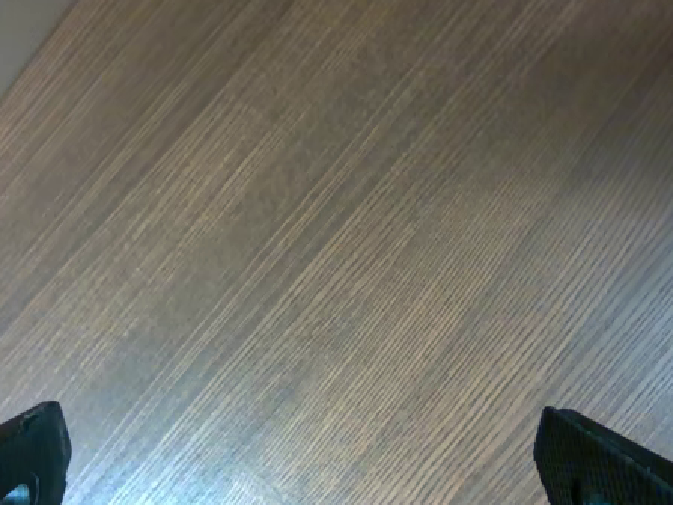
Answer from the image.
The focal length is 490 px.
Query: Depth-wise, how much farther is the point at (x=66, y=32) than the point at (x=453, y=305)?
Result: approx. 5.7 centimetres
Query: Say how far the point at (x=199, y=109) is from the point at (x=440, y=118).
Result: approx. 15.2 centimetres
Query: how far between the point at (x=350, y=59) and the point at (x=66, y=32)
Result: approx. 20.3 centimetres
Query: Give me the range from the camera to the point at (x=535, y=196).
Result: approx. 27.8 centimetres
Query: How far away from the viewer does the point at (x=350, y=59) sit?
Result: approx. 30.4 centimetres
